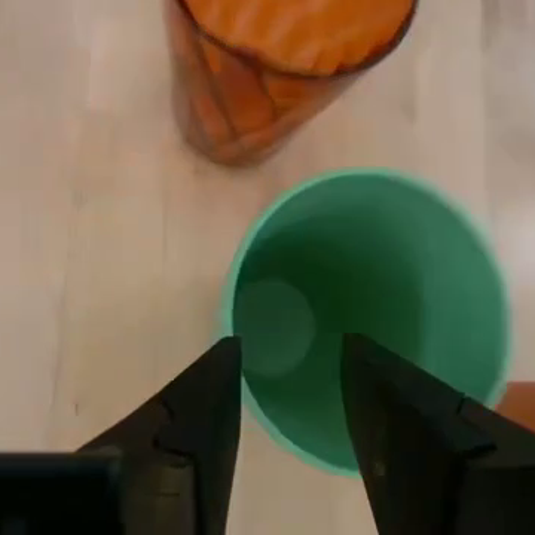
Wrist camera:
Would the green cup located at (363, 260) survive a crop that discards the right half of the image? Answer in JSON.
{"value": "no"}

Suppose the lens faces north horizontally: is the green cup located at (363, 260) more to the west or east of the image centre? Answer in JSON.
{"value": "east"}

